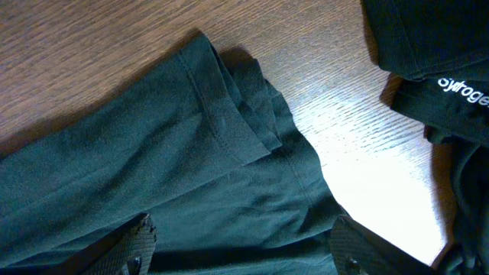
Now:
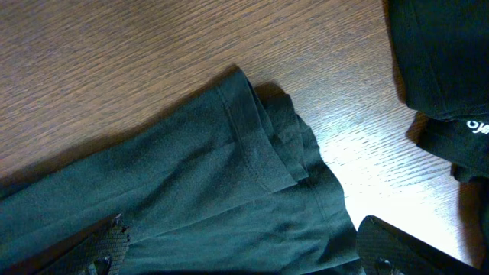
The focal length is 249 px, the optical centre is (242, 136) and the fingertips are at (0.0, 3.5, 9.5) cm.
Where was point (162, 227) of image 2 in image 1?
[132, 207]
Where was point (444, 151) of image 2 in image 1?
[417, 113]
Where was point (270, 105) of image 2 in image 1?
[236, 71]
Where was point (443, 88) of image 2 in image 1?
[414, 45]
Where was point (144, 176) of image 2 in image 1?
[106, 155]
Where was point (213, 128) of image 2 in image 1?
[178, 99]
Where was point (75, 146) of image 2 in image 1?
[27, 128]
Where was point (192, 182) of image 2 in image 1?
[160, 158]
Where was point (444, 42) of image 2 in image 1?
out of view
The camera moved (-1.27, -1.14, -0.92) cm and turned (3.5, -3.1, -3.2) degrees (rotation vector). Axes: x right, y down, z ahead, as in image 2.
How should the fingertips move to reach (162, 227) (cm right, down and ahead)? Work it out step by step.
Match in image 1: (132, 207)
Lens distortion: small
Without the rotation = (132, 207) rotated by (-3.5, 3.1, 3.2) degrees = (142, 216)
Shift in x = 142 - 162 = -20 px
Pixels from centre = 142 - 242 = -100 px
Depth = (focal length · move right - pixels from centre · move ahead) / shift = (249 · (-1.27) - (-100) · (-0.92)) / (-20) = (-316.23 - 92) / (-20) = -408.23 / (-20) = 20.4 cm
Right of the camera = (x - centre x) · depth / focal length = (162 - 242) · 20.4 / 249 = -6.6 cm
Down from the camera = (y - centre y) · depth / focal length = (227 - 136) · 20.4 / 249 = 7.5 cm
Offset = (right, down, depth) - fingertips = (-6.6, 7.5, 20.4) - (0.0, 3.5, 9.5) = (-6.6, 4.0, 10.9) cm
If I closed now, would that point be between the fingertips? no
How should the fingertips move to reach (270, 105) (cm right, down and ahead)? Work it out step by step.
Match in image 1: (236, 71)
Lens distortion: small
Without the rotation = (236, 71) rotated by (-3.5, 3.1, 3.2) degrees = (253, 87)
Shift in y = 87 - 105 = -18 px
Pixels from centre = 87 - 136 = -49 px
Depth = (focal length · move down - pixels from centre · move ahead) / shift = (249 · (-1.14) - (-49) · (-0.92)) / (-18) = (-283.86 - 45.08) / (-18) = -328.94 / (-18) = 18.3 cm
Right of the camera = (x - centre x) · depth / focal length = (270 - 242) · 18.3 / 249 = 2.1 cm
Down from the camera = (y - centre y) · depth / focal length = (105 - 136) · 18.3 / 249 = -2.3 cm
Offset = (right, down, depth) - fingertips = (2.1, -2.3, 18.3) - (0.0, 3.5, 9.5) = (2.1, -5.8, 8.8) cm
If I closed now, would that point be between the fingertips? no
